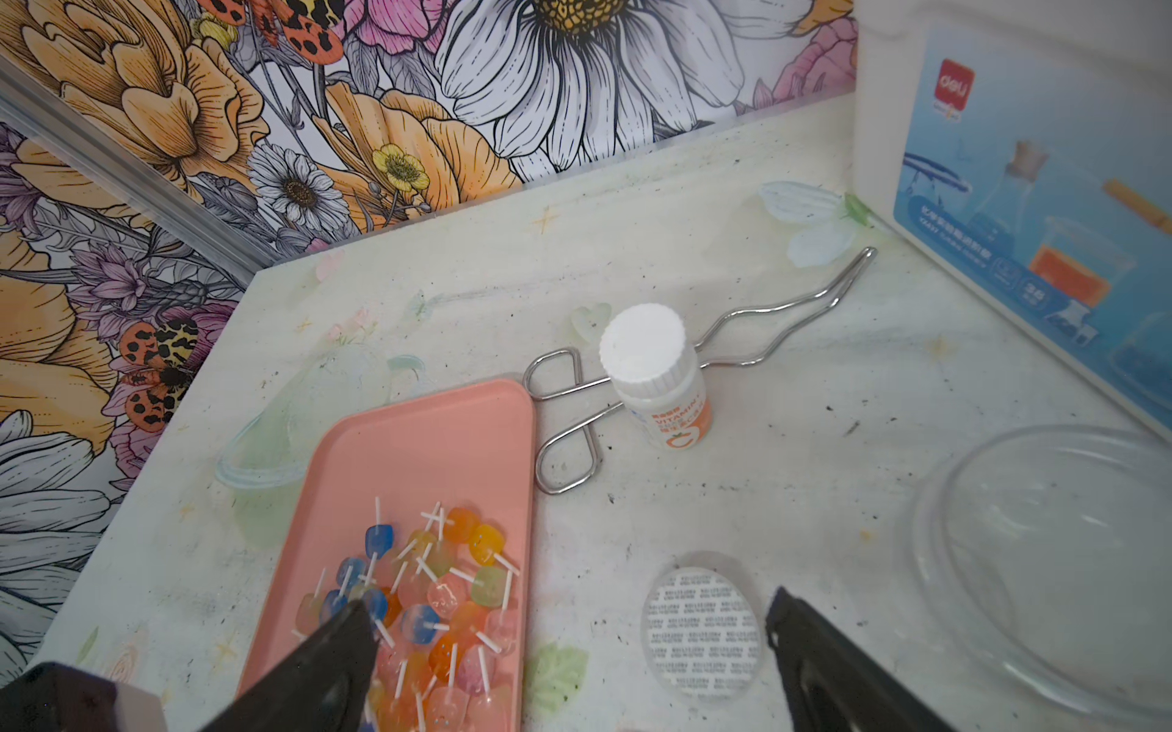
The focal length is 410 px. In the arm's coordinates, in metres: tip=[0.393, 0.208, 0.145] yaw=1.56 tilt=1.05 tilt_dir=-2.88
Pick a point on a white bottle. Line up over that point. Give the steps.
White bottle: at (654, 374)
Going straight down, the gripper lands at: (689, 628)
Error right in the picture ≈ 0.011 m (as if seen from straight overhead; perspective puts the point's pixel left of the landing spot)
Error up in the picture ≈ 0.091 m
Picture right, in the arm's axes = (cos(yaw), sin(yaw)) = (cos(1.56), sin(1.56)) = (0.011, 1.000)
Picture up, in the arm's axes = (-sin(yaw), cos(yaw)) = (-1.000, 0.011)
Move = error right × picture right + error up × picture up = 0.011 × (0.011, 1.000) + 0.091 × (-1.000, 0.011) = (-0.091, 0.012) m
New position = tip + move = (0.393, 0.208) + (-0.091, 0.012) = (0.302, 0.220) m
Length of the move = √((-0.091)² + 0.012²) = 0.092 m
Lined up before the move (within 0.02 m)? 0.092 ≥ 0.02, so no
